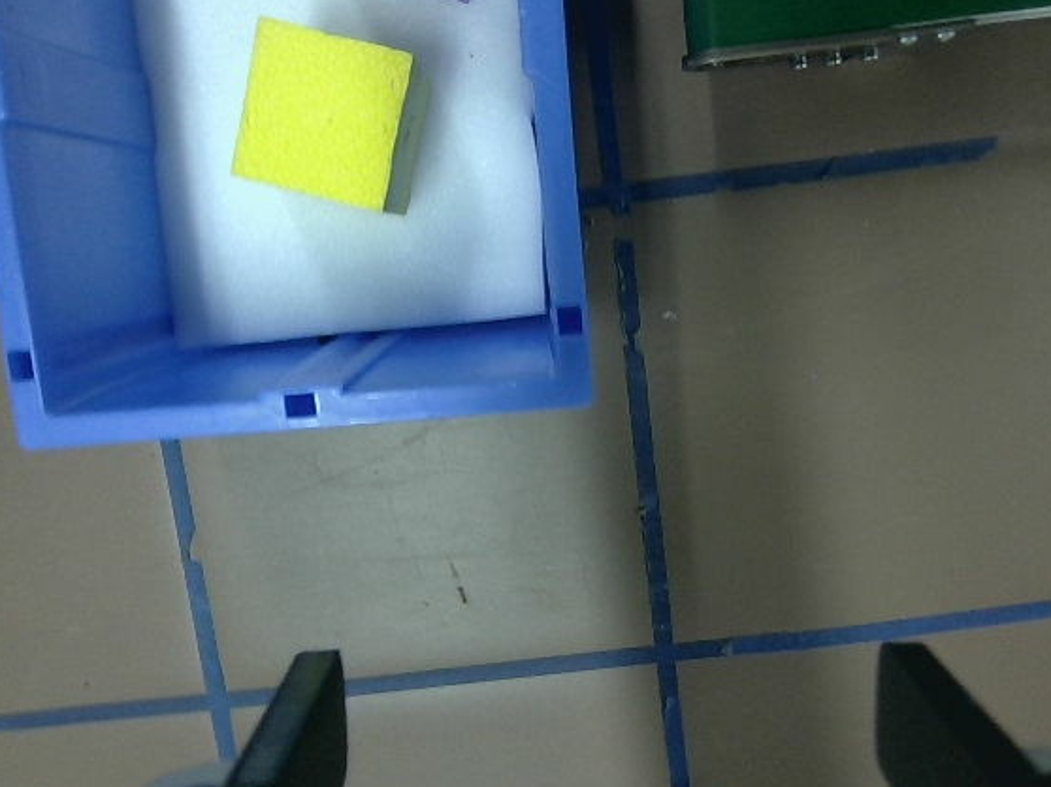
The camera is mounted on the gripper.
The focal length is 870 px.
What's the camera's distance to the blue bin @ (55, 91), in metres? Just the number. 0.323
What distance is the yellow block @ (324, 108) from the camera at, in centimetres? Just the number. 33.3
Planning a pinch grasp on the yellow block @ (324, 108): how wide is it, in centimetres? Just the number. 5.9
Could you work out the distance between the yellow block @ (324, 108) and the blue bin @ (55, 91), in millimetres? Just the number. 98
